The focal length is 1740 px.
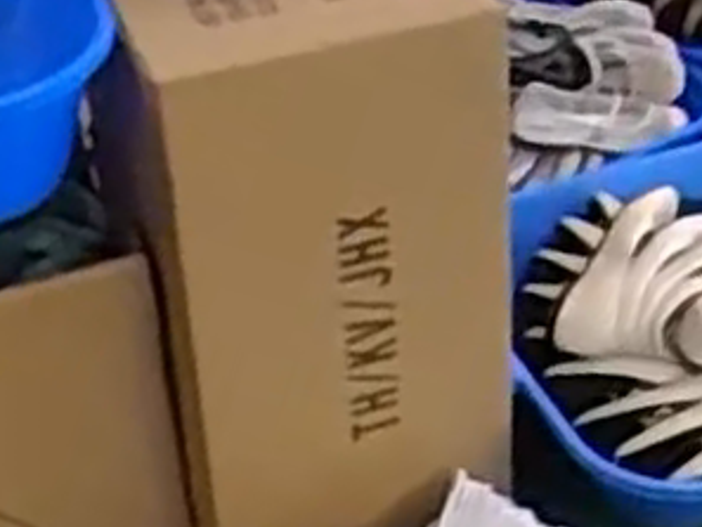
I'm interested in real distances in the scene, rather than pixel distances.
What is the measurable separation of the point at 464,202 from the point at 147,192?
280 millimetres

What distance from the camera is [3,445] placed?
5.524 ft

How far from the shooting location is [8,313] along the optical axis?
1.617 meters

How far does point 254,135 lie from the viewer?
1530 mm

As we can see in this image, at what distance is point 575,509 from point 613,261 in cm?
25.8

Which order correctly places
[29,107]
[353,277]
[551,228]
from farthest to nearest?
[551,228] → [353,277] → [29,107]

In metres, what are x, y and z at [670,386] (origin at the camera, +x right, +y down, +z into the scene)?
(0.326, 0.127, 1.763)

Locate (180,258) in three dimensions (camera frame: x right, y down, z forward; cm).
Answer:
(-15.1, -0.5, 157.8)

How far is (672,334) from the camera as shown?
1.770 metres

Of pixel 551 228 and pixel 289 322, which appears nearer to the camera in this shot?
pixel 289 322

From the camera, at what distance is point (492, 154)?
154.2 centimetres

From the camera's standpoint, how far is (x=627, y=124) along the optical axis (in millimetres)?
2197

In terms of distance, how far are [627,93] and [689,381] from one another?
55.8 centimetres

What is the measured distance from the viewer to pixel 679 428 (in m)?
1.733

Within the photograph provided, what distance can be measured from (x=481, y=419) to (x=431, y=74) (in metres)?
0.392

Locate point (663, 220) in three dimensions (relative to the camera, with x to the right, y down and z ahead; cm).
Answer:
(33.3, -4.5, 183.7)

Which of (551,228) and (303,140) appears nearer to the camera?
(303,140)

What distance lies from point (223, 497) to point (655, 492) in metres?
0.426

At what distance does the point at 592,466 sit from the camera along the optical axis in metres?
1.706

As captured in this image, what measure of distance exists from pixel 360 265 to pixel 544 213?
1.748 feet

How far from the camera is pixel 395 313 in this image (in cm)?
164.8

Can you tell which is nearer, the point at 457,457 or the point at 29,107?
the point at 29,107

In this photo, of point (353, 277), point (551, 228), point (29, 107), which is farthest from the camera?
point (551, 228)
